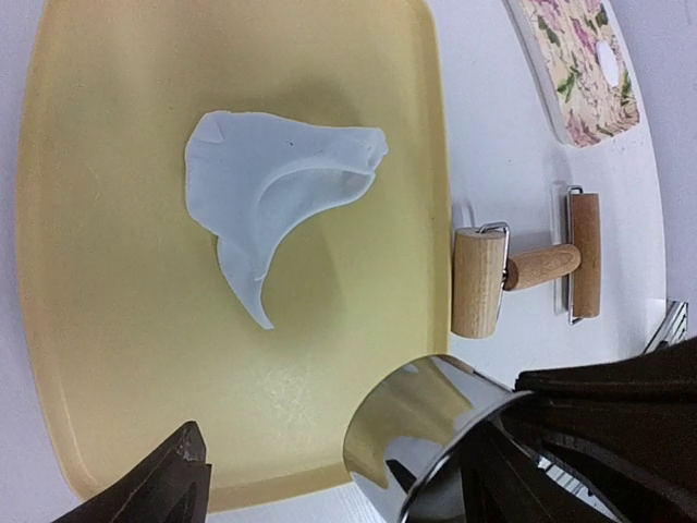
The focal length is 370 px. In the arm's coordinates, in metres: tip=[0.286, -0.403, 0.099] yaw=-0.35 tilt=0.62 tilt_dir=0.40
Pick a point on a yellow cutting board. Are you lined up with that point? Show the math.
Yellow cutting board: pixel (109, 327)
Spot straight below the gripper: (254, 355)
Gap right in the image ≈ -0.070 m
Gap up in the image ≈ 0.018 m
Image right, in the arm's axes = (cos(yaw), sin(yaw)) = (cos(-0.35), sin(-0.35)) = (0.939, -0.343)
Image up, in the arm's axes = (-sin(yaw), cos(yaw)) = (0.343, 0.939)
Move = gap right × image right + gap up × image up = -0.070 × (0.939, -0.343) + 0.018 × (0.343, 0.939) = (-0.060, 0.041) m
Target = tip + move = (0.286, -0.403) + (-0.060, 0.041) = (0.226, -0.362) m
Length of the move = √((-0.060)² + 0.041²) = 0.073 m
Lined up (within 0.02 m)? 0.073 ≥ 0.02, so no
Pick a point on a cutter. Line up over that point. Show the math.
Cutter: pixel (425, 430)
Spot straight below the gripper: (254, 355)
Gap right in the image ≈ 0.014 m
Gap up in the image ≈ 0.009 m (measured in the arm's xy plane; from this camera angle, the point appears below the landing spot)
Image right, in the arm's axes = (cos(yaw), sin(yaw)) = (cos(-0.35), sin(-0.35)) = (0.939, -0.343)
Image up, in the arm's axes = (-sin(yaw), cos(yaw)) = (0.343, 0.939)
Move = gap right × image right + gap up × image up = 0.014 × (0.939, -0.343) + 0.009 × (0.343, 0.939) = (0.016, 0.004) m
Target = tip + move = (0.286, -0.403) + (0.016, 0.004) = (0.302, -0.399) m
Length of the move = √(0.016² + 0.004²) = 0.016 m
Already lined up (within 0.02 m)? 0.016 < 0.02, so yes
